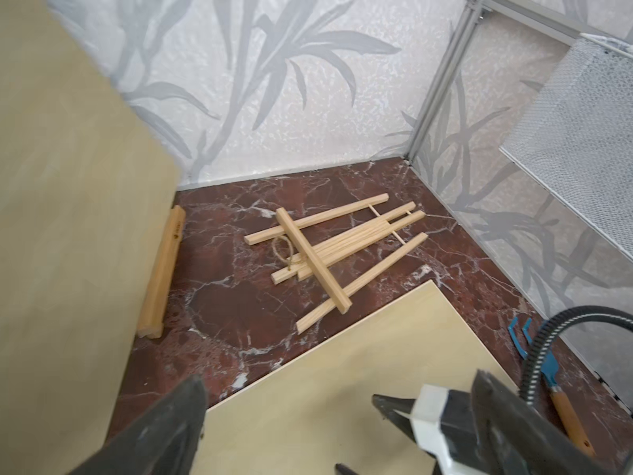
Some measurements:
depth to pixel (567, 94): 16.8 inches
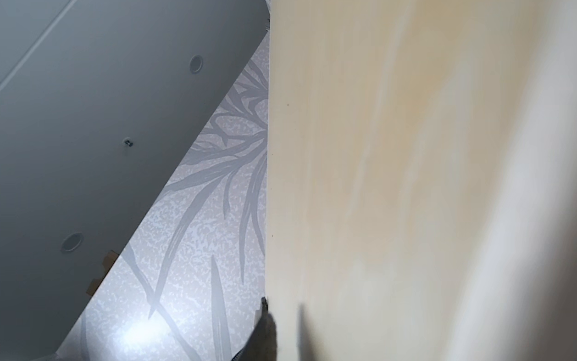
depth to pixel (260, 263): 31.4 inches
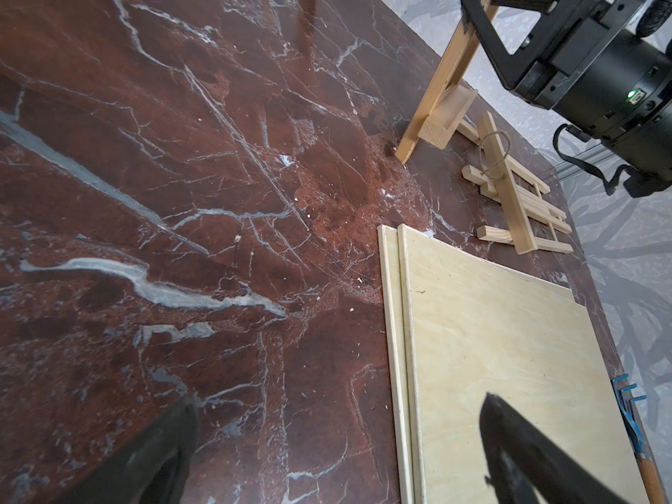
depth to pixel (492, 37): 8.4 inches
